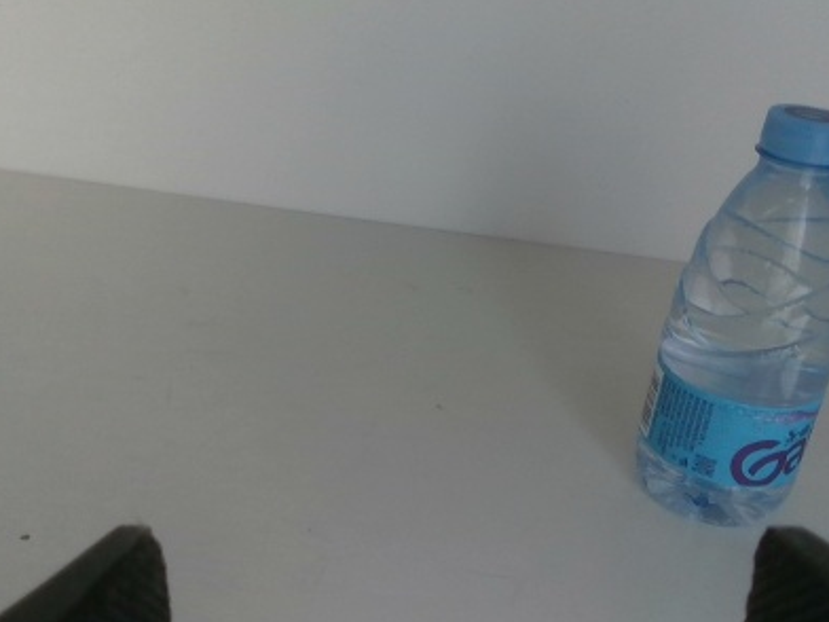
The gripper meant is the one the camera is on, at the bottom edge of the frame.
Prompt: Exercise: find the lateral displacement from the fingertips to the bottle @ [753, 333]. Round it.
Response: Right by 12 centimetres

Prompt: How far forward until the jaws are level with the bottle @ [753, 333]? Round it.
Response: 23 centimetres

